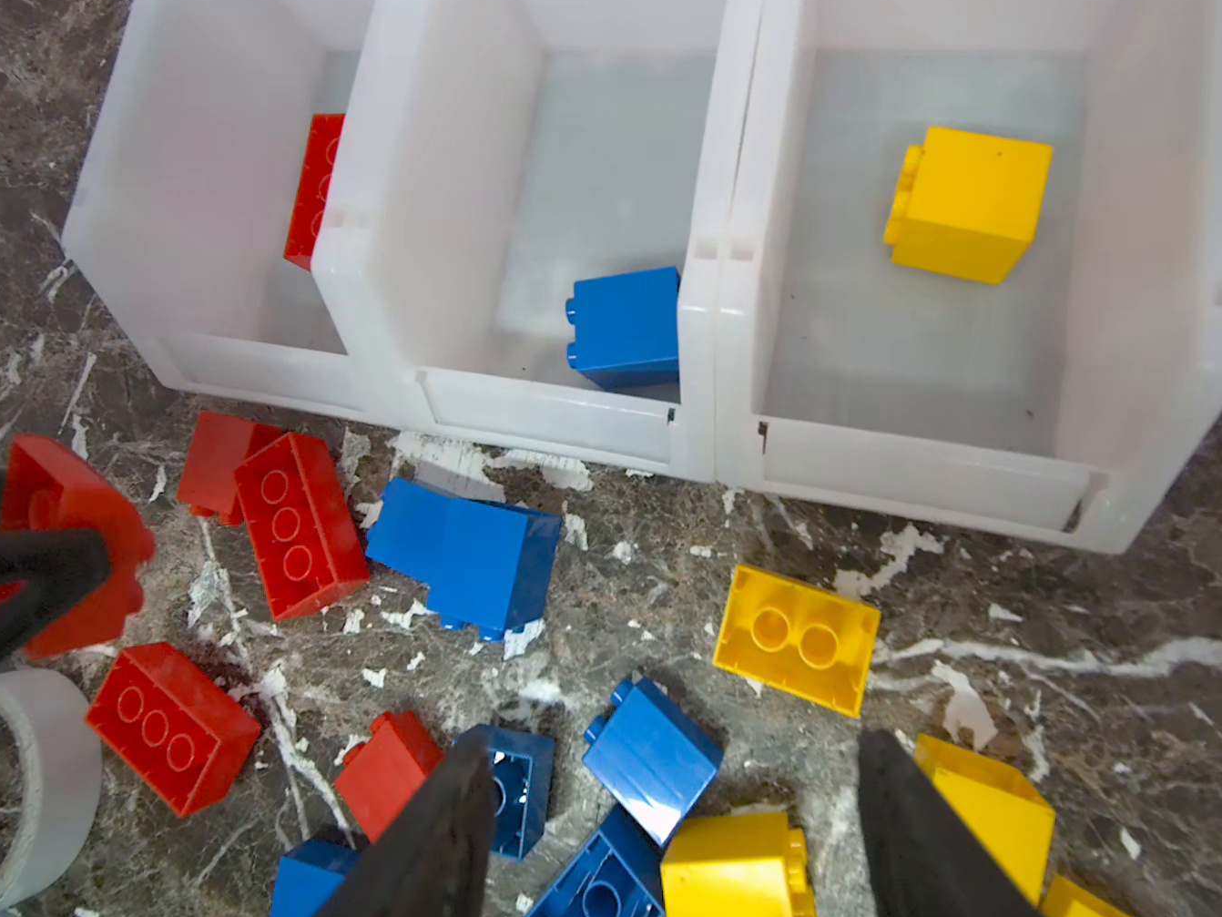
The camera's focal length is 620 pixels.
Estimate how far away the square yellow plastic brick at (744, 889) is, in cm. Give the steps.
Actual span ~ 4.4 cm
Edges: (664, 895), (808, 886)
Apparent span = sqrt((808 - 664)**2 + (895 - 886)**2) = 144 px
Distance = focal length * actual span / apparent span = 620 * 4.4 / 144 = 18.9 cm
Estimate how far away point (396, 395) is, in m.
0.220
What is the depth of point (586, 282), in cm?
22.1
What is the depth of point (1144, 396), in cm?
16.3
